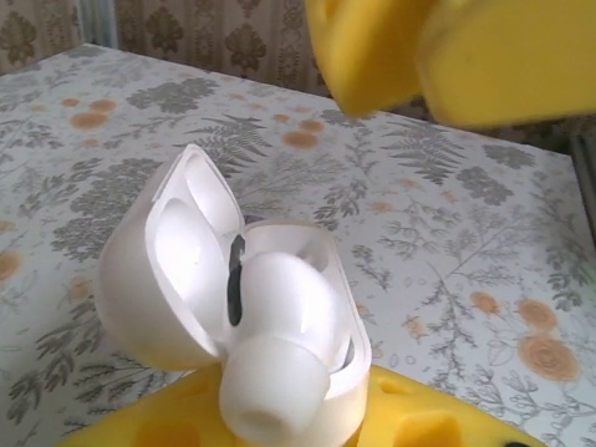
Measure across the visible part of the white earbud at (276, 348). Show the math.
Real span ≈ 1.3 cm
Opposite edges: (232, 341), (336, 359)
Span in pixels = √((336 - 232)² + (359 - 341)²) = 106 px
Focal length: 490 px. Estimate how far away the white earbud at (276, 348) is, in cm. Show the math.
Depth = focal length · real span / span in pixels = 490 · 1.3 / 106 = 6.0 cm
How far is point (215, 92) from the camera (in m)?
0.639
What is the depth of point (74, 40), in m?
0.770
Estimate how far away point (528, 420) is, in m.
0.289
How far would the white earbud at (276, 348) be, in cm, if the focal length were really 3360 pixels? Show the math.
Depth = focal length · real span / span in pixels = 3360 · 1.3 / 106 = 41.2 cm
